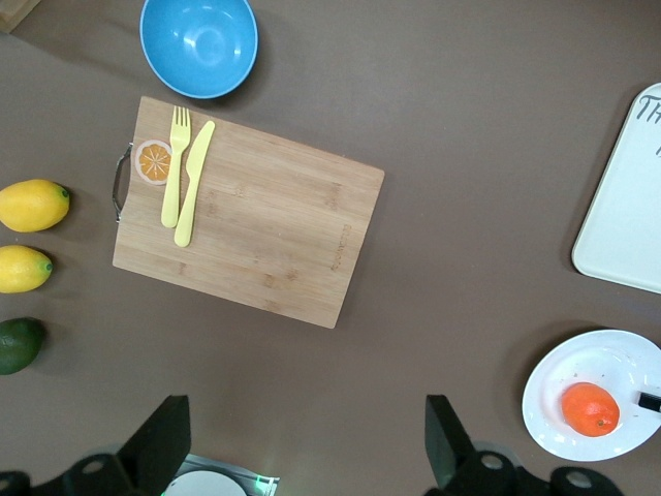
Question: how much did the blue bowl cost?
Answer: can't tell from the photo

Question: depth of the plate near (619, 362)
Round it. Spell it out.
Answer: sixty-one centimetres

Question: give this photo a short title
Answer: kitchen items on a grey-brown surface

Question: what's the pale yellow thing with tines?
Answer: a fork

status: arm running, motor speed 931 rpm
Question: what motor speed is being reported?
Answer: the motor speed is 931 rpm.

